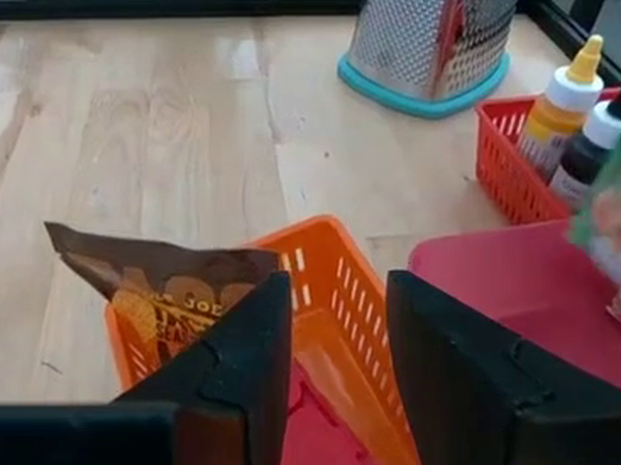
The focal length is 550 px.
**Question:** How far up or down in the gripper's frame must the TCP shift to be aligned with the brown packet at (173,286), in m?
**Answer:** It's 0.034 metres down.

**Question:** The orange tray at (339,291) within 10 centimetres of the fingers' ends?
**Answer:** No

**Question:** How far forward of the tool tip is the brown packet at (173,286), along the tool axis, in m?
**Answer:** I'd say 0.062 metres.

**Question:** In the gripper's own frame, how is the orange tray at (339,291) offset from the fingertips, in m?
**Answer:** Move 0.016 metres right, 0.082 metres down and 0.142 metres forward.

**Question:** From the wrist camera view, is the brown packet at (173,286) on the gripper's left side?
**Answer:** Yes

